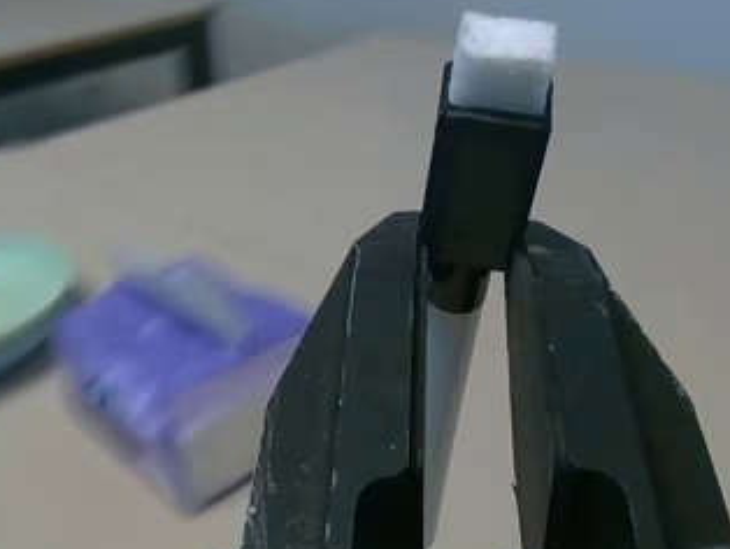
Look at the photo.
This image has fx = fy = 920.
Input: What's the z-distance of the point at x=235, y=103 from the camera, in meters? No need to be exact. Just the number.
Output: 1.04
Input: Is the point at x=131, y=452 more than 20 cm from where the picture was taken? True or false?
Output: True
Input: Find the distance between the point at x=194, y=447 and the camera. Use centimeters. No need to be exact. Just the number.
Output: 43
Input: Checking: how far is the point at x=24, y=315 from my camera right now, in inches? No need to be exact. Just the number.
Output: 23
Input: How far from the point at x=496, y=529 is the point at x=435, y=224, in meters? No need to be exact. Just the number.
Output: 0.33
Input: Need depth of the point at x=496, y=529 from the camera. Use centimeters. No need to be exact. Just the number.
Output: 42
